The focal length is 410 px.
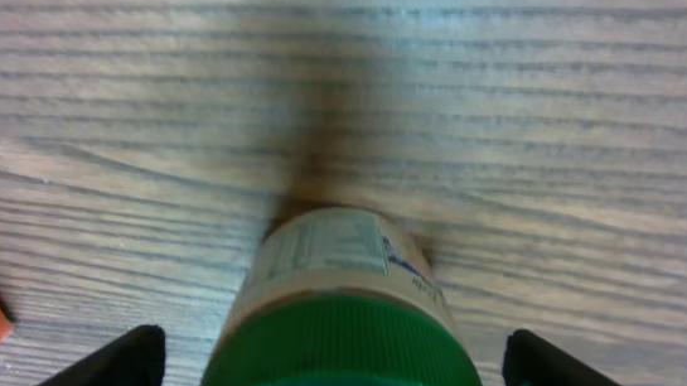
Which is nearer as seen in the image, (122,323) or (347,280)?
(347,280)

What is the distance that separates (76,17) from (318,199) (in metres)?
0.097

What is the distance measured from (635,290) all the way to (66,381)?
18.2cm

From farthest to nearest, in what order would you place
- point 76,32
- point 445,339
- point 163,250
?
point 163,250
point 76,32
point 445,339

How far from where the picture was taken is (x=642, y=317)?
0.523ft

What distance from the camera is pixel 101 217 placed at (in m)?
0.147

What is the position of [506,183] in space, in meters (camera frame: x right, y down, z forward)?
(0.057, -0.003, 0.144)

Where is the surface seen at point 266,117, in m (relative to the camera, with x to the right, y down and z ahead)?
(-0.026, -0.025, 0.137)

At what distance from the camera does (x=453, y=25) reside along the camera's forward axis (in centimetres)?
12.9

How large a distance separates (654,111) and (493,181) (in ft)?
0.187

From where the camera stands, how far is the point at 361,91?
0.135m

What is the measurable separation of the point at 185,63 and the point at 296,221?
0.063 metres

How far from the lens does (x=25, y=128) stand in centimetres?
13.7

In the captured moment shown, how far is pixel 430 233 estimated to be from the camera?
0.149 meters

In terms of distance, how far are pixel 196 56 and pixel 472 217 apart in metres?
0.109

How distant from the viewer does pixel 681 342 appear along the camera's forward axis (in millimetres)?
163

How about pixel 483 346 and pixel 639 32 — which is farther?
pixel 483 346

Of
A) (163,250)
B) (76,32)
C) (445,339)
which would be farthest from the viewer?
(163,250)

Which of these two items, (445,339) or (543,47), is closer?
(445,339)

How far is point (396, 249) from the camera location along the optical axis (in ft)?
0.393

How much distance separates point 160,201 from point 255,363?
3.57 inches

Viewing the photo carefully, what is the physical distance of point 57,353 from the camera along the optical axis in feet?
0.537

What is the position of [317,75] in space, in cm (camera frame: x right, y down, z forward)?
(-0.9, -3.8, 13.3)
